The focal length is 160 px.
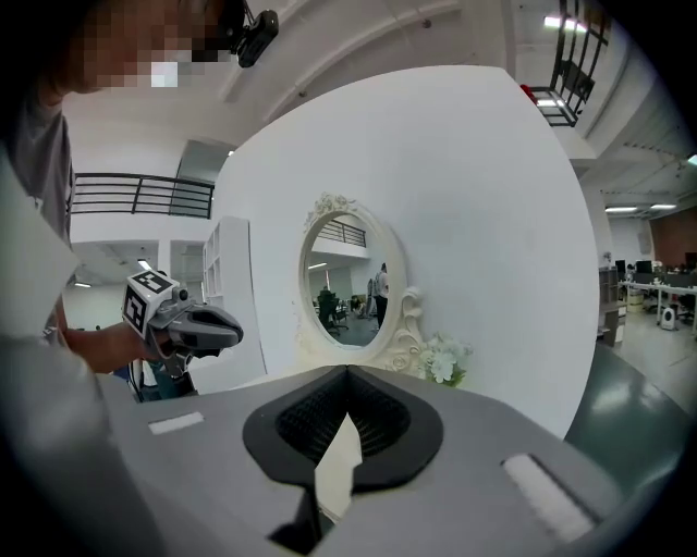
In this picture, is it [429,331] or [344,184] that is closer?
[429,331]

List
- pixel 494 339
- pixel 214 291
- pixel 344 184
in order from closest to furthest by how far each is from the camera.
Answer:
pixel 494 339, pixel 344 184, pixel 214 291

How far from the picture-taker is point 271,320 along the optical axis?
1.078 meters

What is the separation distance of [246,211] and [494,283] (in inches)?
71.13

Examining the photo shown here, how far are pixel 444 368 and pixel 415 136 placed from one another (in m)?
0.752

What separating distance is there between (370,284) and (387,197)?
32.5 centimetres

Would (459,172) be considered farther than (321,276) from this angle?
No

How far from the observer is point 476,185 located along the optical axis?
0.377m

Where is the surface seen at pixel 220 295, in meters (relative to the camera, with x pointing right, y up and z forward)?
(-1.061, -0.126, 1.158)

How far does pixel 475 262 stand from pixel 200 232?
405.6 cm

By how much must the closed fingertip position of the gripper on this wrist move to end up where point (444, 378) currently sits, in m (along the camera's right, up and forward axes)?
(0.252, -0.197, 0.240)

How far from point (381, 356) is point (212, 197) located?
14.236ft

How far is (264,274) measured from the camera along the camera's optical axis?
1113mm

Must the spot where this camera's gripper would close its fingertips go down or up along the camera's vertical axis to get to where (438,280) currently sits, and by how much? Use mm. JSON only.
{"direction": "up", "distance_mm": 53}

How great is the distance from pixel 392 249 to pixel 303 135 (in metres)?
0.982

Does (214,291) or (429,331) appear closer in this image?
(429,331)

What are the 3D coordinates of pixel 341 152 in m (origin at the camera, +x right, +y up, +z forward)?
(-0.033, 0.595, 0.653)

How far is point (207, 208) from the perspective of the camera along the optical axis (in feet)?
8.827

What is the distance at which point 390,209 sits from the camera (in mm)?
540

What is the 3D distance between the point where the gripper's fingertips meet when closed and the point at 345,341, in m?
0.633

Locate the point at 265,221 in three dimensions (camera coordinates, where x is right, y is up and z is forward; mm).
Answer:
(-608, 429, 1085)

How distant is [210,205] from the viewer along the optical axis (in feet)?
9.011

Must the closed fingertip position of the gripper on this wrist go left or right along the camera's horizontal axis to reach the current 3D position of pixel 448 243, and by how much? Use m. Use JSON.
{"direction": "right", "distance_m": 0.305}

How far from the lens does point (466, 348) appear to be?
390mm

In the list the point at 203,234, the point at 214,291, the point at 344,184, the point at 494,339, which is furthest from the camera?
the point at 203,234

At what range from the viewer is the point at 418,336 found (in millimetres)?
488

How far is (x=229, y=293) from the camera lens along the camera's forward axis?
1.148 metres
